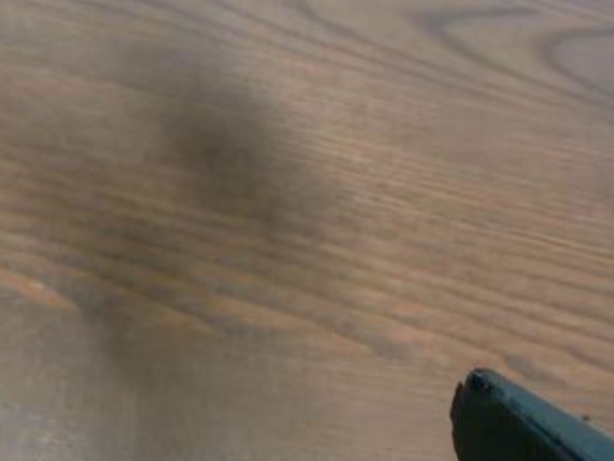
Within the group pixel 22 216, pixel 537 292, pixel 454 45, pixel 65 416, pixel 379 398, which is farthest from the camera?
pixel 454 45

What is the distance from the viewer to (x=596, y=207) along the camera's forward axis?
41.8cm

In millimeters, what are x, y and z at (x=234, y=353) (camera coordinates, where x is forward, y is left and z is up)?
(311, 39, -65)

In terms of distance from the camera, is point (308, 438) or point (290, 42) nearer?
point (308, 438)

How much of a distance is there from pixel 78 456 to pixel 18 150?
169mm

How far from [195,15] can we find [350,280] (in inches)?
8.02

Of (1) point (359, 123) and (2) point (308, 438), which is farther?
(1) point (359, 123)

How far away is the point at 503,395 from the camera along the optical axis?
0.088 metres

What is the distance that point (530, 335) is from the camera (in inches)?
14.47

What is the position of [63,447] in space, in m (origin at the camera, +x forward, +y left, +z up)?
(0.270, 0.116, -0.104)

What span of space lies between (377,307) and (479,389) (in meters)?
0.251

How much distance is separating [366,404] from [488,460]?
238mm

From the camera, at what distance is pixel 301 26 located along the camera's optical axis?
0.405 meters

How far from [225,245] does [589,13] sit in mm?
365

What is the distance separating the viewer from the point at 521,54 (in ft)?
1.485

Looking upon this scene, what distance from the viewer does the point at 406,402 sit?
1.083 feet

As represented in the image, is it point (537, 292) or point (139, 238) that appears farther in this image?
point (537, 292)

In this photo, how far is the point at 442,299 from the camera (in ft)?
1.177

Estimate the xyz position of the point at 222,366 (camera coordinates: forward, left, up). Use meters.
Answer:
(0.307, 0.045, -0.071)

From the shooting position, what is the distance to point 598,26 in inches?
19.24

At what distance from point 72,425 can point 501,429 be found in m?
0.243

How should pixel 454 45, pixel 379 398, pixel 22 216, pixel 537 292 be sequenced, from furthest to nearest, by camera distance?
pixel 454 45 → pixel 537 292 → pixel 379 398 → pixel 22 216

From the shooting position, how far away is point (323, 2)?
418 mm
